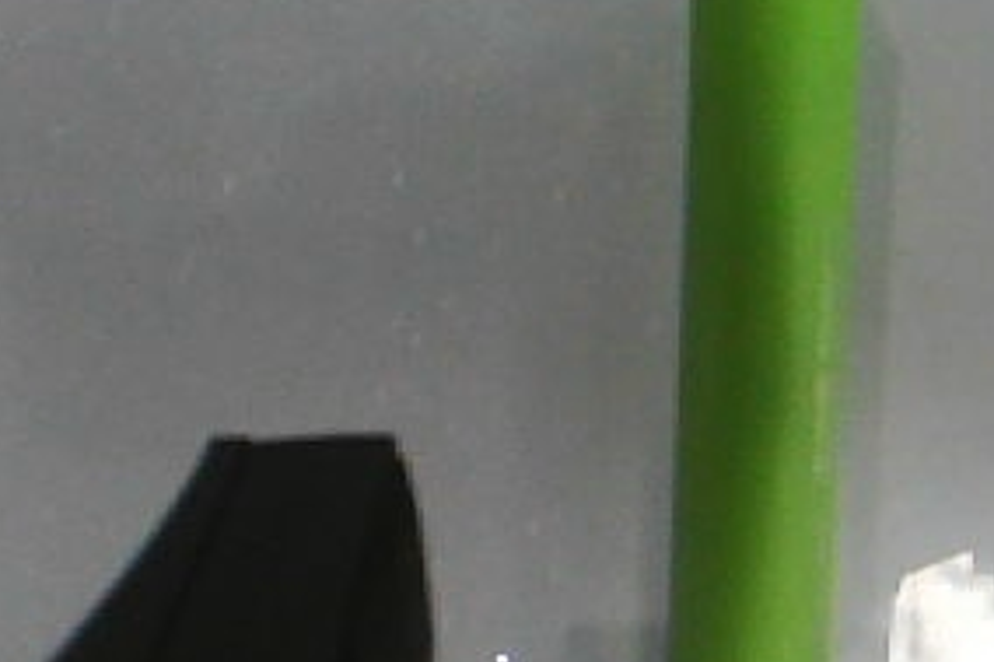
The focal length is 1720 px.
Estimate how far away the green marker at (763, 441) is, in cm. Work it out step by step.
Real span ~ 1.5 cm
Endpoints: (680, 439), (834, 444)
Span in pixels = sqrt((834 - 680)**2 + (444 - 439)**2) = 154 px
Distance = focal length * real span / span in pixels = 1720 * 1.5 / 154 = 16.8 cm
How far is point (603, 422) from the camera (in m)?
0.17
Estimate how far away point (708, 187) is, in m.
0.16
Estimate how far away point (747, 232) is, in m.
0.16
